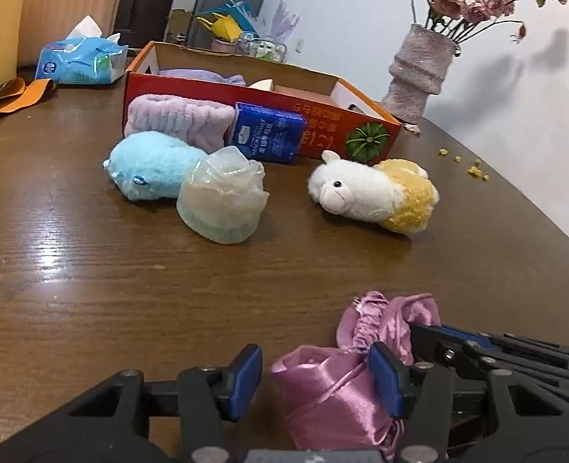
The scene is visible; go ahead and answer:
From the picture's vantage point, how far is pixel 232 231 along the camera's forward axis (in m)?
0.25

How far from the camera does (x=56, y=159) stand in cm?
28.4

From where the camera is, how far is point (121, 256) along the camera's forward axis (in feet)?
0.71

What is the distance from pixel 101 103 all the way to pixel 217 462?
477 mm

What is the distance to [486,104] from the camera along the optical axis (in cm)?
79.5

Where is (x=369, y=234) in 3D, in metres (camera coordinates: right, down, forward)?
(0.077, 0.003, 0.321)

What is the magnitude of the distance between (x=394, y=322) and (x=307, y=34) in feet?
6.74

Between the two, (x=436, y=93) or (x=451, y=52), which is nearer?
(x=451, y=52)

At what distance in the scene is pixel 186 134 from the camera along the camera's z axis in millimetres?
321

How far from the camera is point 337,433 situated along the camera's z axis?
0.13 meters

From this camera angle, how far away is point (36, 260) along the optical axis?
0.19 metres

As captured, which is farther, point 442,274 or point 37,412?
point 442,274

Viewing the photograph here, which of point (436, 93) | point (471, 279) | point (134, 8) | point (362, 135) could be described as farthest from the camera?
point (134, 8)

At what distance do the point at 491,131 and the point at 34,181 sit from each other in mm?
942

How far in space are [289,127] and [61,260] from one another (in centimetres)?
25.6

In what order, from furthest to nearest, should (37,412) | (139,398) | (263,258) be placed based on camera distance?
1. (263,258)
2. (37,412)
3. (139,398)

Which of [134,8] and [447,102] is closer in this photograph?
[447,102]

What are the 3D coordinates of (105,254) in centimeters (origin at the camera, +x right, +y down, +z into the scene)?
(-11.7, 1.3, 21.3)

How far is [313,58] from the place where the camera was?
176.1cm

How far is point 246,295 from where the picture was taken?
0.724 ft

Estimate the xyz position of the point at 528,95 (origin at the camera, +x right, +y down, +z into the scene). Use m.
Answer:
(0.576, -0.348, 0.672)

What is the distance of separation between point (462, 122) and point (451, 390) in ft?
3.23

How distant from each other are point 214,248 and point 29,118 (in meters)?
0.32
